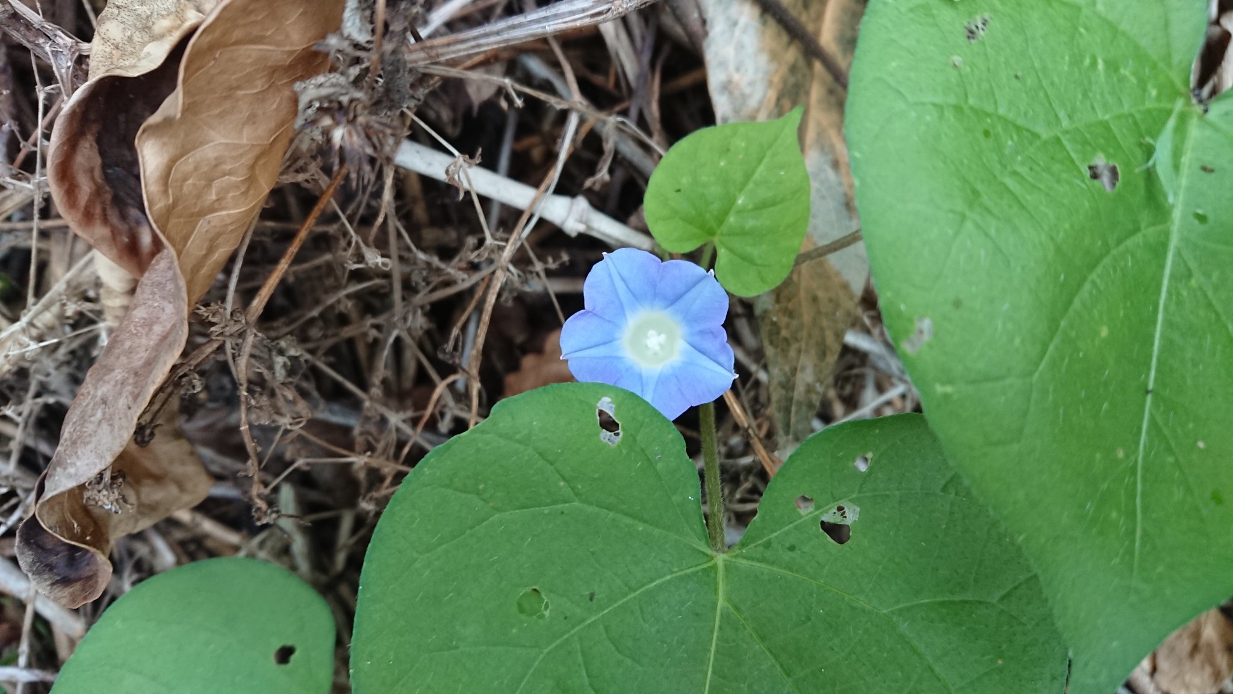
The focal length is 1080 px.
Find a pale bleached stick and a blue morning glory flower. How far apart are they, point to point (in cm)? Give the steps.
Pale bleached stick: at (524, 196), depth ≈ 19.8 cm
Blue morning glory flower: at (651, 331), depth ≈ 19.7 cm
Gap in the image plane ≈ 3.4 cm
Depth gap = 19.8 - 19.7 = 0.1 cm
Total distance = √(gap in the image plane² + depth gap²) = √(3.4² + 0.1²) = 3.4 cm
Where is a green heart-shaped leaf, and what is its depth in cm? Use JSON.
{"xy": [652, 582], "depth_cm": 15.8}
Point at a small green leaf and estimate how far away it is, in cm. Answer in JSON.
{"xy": [734, 200], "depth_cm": 17.2}
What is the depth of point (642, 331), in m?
0.197
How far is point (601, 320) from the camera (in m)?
0.183
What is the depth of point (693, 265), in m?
0.176
